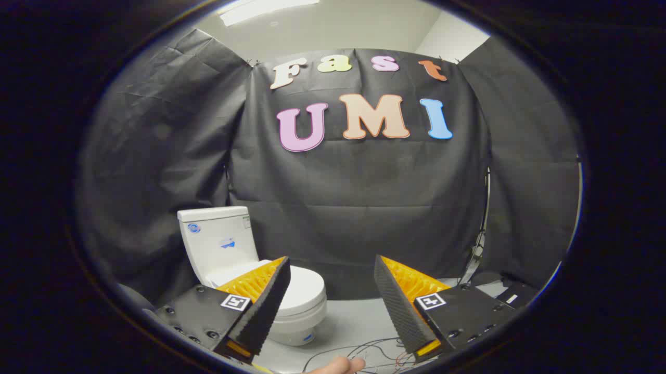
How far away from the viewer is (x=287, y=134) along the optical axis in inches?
30.31

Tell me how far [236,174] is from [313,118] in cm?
53.1

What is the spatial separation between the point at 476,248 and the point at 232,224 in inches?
47.58

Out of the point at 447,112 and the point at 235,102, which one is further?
the point at 235,102

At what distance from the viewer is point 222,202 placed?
0.754m

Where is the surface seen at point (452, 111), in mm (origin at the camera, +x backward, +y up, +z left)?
(-632, 486, -595)

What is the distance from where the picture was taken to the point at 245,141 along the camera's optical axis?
2.662 ft

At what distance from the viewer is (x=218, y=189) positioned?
74.8cm

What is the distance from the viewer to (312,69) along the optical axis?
0.721 metres

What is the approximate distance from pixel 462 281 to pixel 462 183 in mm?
757

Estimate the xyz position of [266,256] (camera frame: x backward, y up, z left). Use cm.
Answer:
(-82.9, -40.2, 39.5)

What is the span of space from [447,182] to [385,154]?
0.331 meters

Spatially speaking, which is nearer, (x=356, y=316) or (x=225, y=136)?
(x=356, y=316)

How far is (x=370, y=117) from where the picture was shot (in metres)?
0.685

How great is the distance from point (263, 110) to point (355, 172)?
66.0 cm

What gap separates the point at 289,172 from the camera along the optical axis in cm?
78.1

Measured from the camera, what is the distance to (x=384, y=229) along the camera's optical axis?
725 millimetres

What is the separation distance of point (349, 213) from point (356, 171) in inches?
8.40

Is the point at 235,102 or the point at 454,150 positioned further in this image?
the point at 235,102

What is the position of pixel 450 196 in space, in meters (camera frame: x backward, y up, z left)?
(-0.671, -0.015, -0.526)

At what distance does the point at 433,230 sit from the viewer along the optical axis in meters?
0.693
